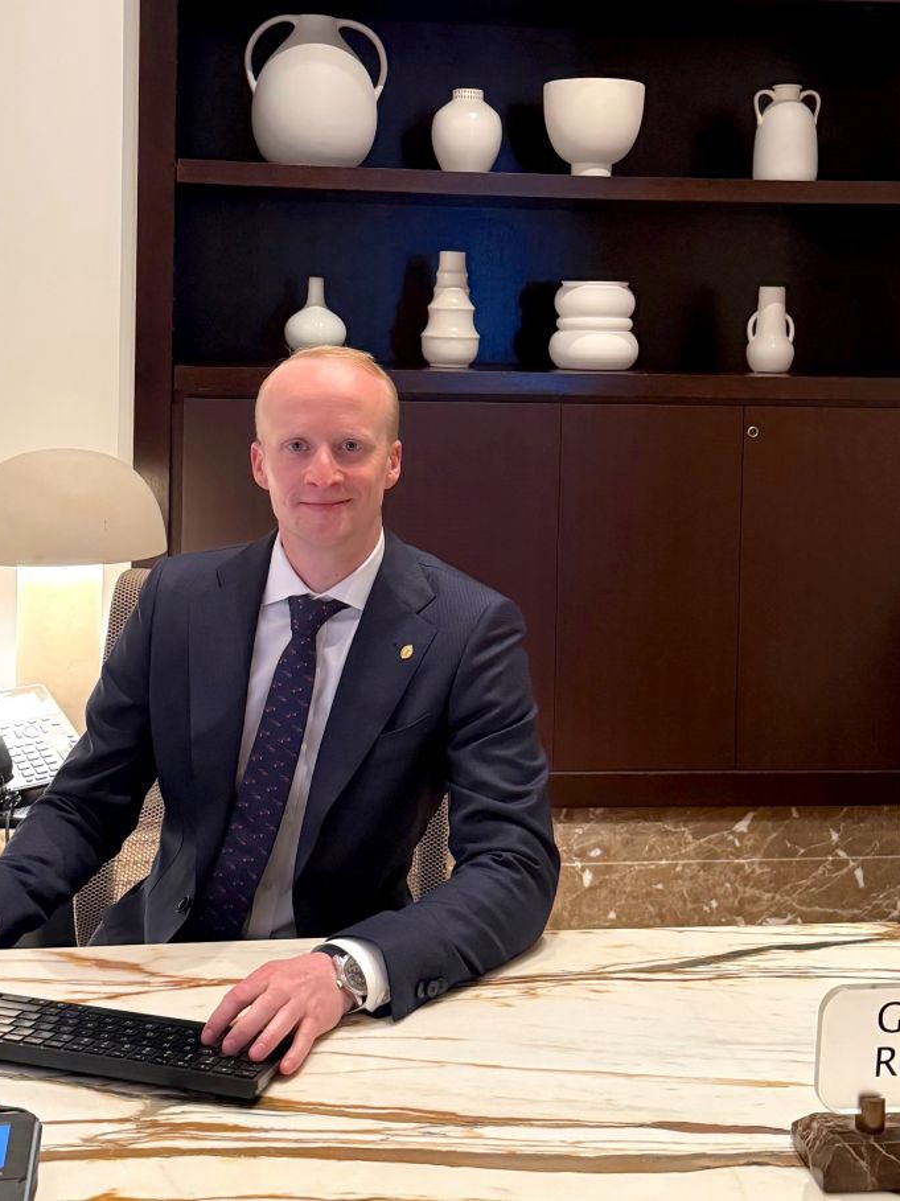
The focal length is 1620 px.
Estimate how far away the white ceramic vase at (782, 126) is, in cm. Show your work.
Opposite edges: (786, 83), (786, 181)
Physical size ≈ 22.8 cm
Size in pixels = 181 - 83 = 98 px
Depth = focal length * physical size / size in pixels = 1620 * 22.8 / 98 = 376.9 cm
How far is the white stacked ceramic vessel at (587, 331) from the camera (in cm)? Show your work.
Opposite edges: (548, 345), (638, 345)
Physical size ≈ 20.8 cm
Size in pixels = 638 - 548 = 90 px
Depth = focal length * physical size / size in pixels = 1620 * 20.8 / 90 = 374.4 cm
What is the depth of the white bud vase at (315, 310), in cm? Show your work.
Opposite edges: (315, 276), (315, 348)
Physical size ≈ 16.7 cm
Size in pixels = 348 - 276 = 72 px
Depth = focal length * physical size / size in pixels = 1620 * 16.7 / 72 = 375.8 cm
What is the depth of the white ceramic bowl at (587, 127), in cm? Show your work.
Opposite edges: (543, 111), (644, 111)
Physical size ≈ 23.1 cm
Size in pixels = 644 - 543 = 101 px
Depth = focal length * physical size / size in pixels = 1620 * 23.1 / 101 = 370.5 cm
